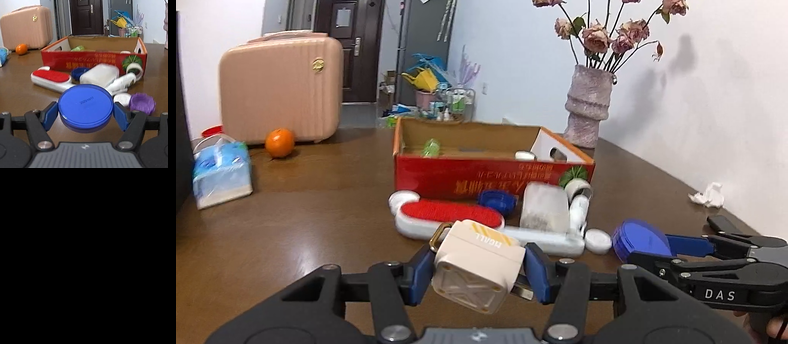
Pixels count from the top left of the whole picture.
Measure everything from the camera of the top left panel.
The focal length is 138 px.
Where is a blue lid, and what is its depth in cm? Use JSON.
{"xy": [85, 106], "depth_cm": 13.2}
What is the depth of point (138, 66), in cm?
34.0
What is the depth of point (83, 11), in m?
4.576
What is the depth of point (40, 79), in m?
0.348
